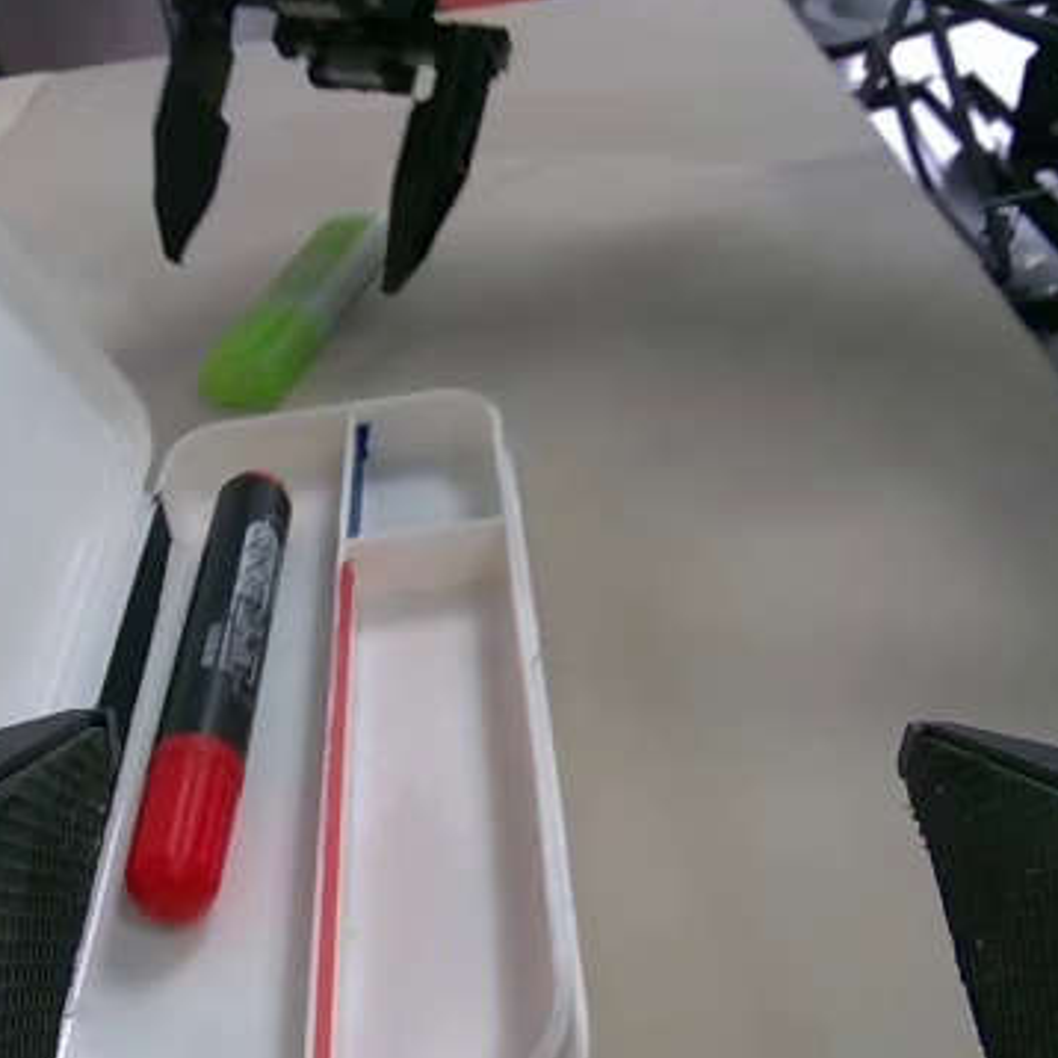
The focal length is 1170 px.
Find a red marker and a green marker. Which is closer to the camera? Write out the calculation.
Red marker: pixel (193, 781), depth ~ 18.8 cm
Green marker: pixel (273, 341), depth ~ 31.2 cm
Depths: 18.8 < 31.2
Closer to the camera: red marker
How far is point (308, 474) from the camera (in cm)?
27.1
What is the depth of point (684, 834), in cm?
18.3
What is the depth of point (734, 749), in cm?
19.5
